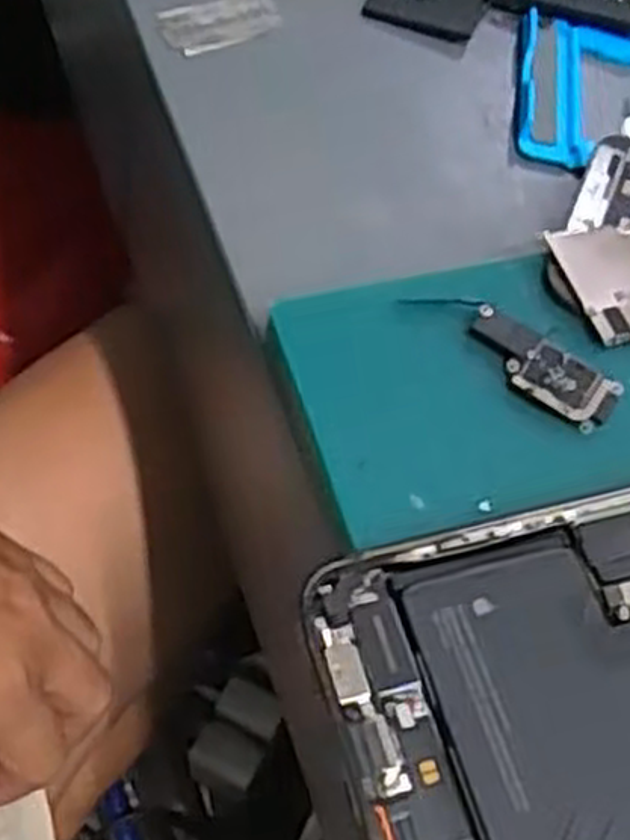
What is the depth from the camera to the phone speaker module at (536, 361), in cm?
28.1
